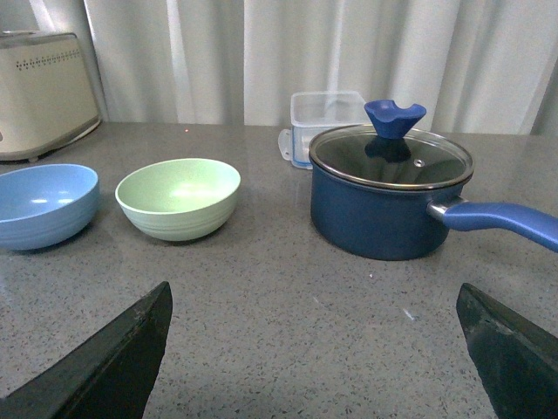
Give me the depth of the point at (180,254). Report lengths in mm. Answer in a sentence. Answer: The estimated depth of the point at (180,254) from the camera is 361 mm.
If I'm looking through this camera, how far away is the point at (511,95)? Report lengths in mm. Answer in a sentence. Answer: Relative to the camera, the point at (511,95) sits at a depth of 663 mm.
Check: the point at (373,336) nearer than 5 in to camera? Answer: nope
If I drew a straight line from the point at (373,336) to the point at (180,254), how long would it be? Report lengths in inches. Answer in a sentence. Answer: The direct distance between the point at (373,336) and the point at (180,254) works out to 8.1 in.
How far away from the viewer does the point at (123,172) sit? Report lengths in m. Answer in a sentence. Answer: Along the camera's viewing axis, the point at (123,172) is 0.547 m out.
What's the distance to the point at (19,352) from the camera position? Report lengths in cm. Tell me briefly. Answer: The depth of the point at (19,352) is 26.1 cm.
